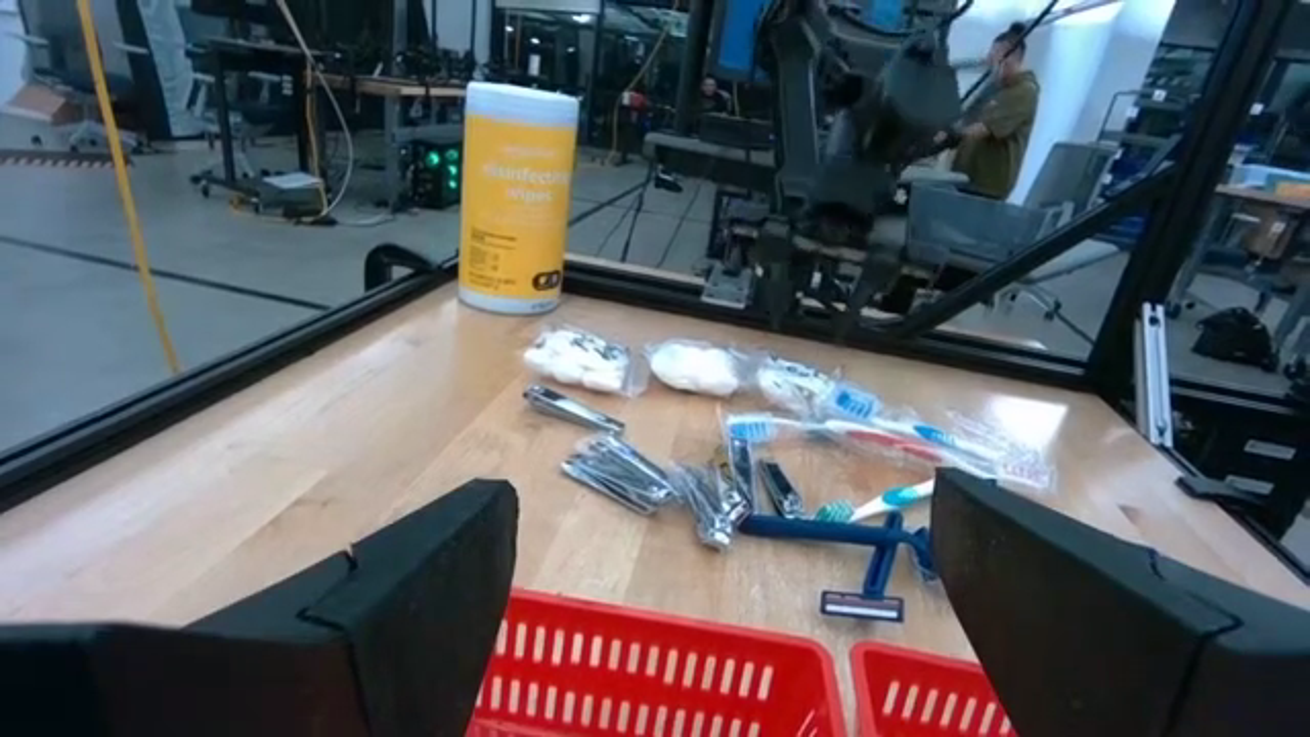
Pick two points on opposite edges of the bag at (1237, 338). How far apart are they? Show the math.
Actual size ≈ 29.6 cm
Opposite edges: (1233, 360), (1244, 308)
Size in the image = sqrt((1244 - 1233)^2 + (360 - 308)^2) = 53 px
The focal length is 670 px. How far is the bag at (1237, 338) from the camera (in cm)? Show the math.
Distance = focal length * actual size / size in the image = 670 * 29.6 / 53 = 374.2 cm
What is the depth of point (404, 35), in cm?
452.8
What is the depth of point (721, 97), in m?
1.316
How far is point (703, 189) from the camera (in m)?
1.388
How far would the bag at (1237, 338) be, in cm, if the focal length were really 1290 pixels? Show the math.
Distance = focal length * actual size / size in the image = 1290 * 29.6 / 53 = 720.5 cm
